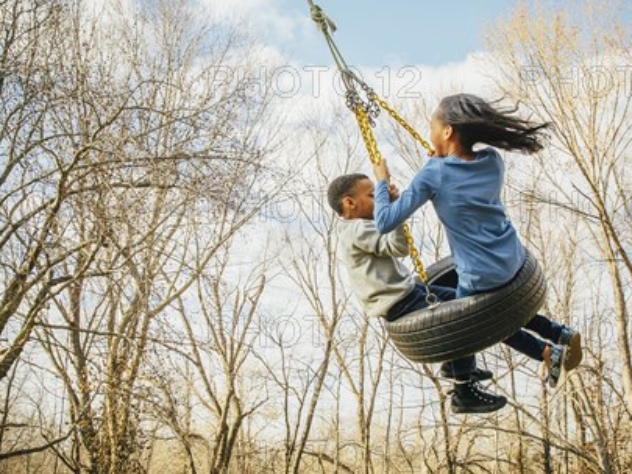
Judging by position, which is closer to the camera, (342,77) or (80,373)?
(342,77)

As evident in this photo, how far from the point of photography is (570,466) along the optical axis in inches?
876

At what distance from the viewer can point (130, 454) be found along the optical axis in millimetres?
13406

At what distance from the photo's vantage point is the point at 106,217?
647 centimetres

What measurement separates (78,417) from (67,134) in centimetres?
381

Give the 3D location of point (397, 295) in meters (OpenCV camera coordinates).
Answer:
(0.41, 0.29, 3.11)

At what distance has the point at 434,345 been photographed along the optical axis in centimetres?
280

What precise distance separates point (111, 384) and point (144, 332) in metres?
0.84

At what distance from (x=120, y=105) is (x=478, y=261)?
5.54 meters

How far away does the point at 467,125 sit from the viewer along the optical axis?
9.19 feet

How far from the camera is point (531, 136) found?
2947 mm

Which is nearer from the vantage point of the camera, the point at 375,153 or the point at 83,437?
the point at 375,153

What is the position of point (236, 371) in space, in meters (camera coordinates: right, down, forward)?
(-1.99, 3.41, 15.91)

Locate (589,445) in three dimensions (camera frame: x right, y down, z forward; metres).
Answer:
(6.07, 4.63, 13.43)

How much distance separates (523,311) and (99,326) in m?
14.2

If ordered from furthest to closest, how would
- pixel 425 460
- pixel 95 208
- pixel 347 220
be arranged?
pixel 425 460
pixel 95 208
pixel 347 220

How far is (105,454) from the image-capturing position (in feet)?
43.5

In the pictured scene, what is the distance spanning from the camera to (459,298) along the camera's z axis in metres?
2.80

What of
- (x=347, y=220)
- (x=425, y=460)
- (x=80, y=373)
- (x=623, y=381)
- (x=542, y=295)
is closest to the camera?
(x=542, y=295)

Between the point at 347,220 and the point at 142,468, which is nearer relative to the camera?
the point at 347,220

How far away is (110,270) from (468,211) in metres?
4.97

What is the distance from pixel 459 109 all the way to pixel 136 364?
6.19 metres

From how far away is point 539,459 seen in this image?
66.4 feet
